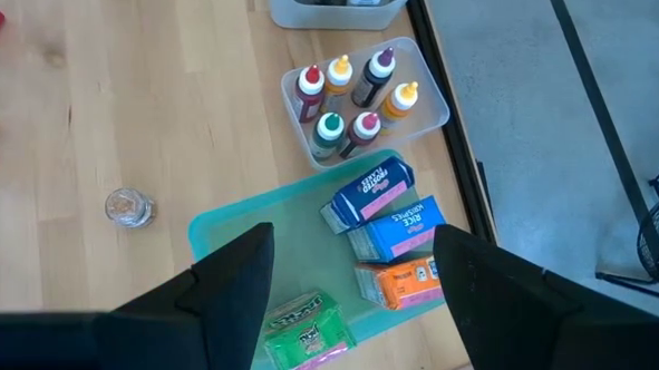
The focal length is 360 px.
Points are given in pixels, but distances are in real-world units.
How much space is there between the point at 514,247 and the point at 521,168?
0.324 meters

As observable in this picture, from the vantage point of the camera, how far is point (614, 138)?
1.581 m

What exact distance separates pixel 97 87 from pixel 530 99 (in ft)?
5.302

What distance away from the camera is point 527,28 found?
1628 mm

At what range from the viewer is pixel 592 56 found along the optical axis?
5.429 ft

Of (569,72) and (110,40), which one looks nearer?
(110,40)

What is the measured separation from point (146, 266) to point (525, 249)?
4.575 ft

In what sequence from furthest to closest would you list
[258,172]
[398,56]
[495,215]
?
[495,215]
[398,56]
[258,172]

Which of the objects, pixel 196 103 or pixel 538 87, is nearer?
pixel 196 103

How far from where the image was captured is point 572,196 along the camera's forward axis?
1.491m

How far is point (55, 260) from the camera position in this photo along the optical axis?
0.405 meters

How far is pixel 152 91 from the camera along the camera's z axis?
0.460 m

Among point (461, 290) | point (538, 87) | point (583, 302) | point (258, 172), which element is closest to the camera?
point (583, 302)

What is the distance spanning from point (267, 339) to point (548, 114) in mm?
1639

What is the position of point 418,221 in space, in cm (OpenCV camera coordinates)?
(8.5, 3.4, 34.8)

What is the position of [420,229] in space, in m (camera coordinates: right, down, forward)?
(0.087, 0.042, 0.347)

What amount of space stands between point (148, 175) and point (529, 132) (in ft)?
5.003

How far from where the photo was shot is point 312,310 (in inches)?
13.74

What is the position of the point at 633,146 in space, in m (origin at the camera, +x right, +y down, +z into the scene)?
(1.329, -0.168, 1.588)

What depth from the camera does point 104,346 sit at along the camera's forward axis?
0.036 meters

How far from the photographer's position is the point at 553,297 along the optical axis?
6.4cm

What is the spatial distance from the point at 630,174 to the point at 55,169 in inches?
77.66

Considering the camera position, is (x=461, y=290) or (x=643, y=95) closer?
(x=461, y=290)
